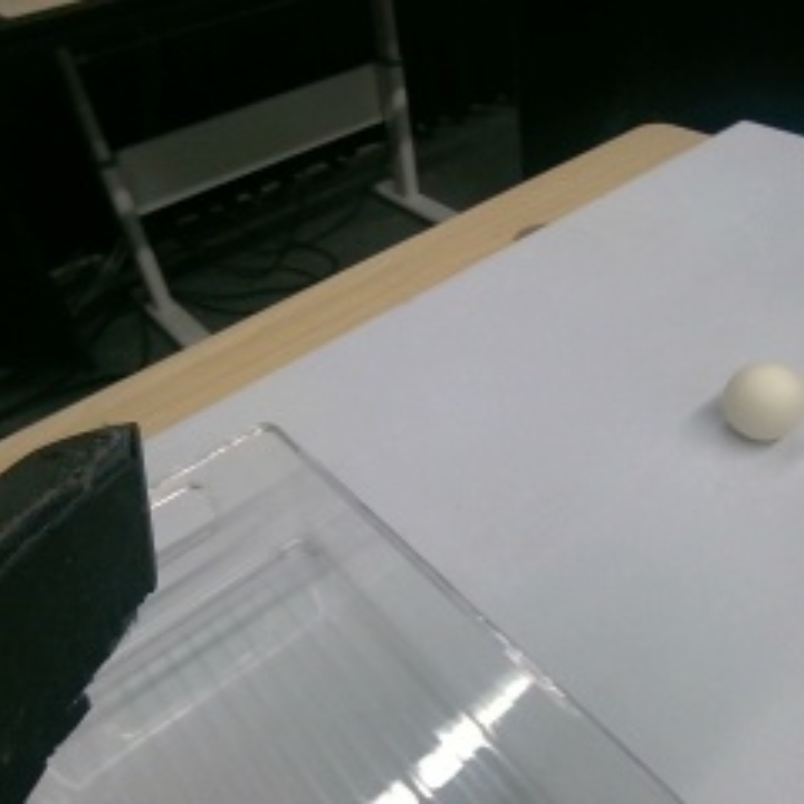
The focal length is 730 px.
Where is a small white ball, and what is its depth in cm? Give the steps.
Pixel: (765, 393)
Endpoints: (763, 363), (763, 440)
Size in the image = 440 - 363 = 77 px
Physical size ≈ 3.9 cm
Distance from the camera = focal length * physical size / size in the image = 730 * 3.9 / 77 = 37.0 cm
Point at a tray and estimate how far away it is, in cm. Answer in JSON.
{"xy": [309, 678], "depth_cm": 30.8}
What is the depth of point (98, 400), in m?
0.50
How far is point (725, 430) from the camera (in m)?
0.39
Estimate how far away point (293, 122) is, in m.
1.82
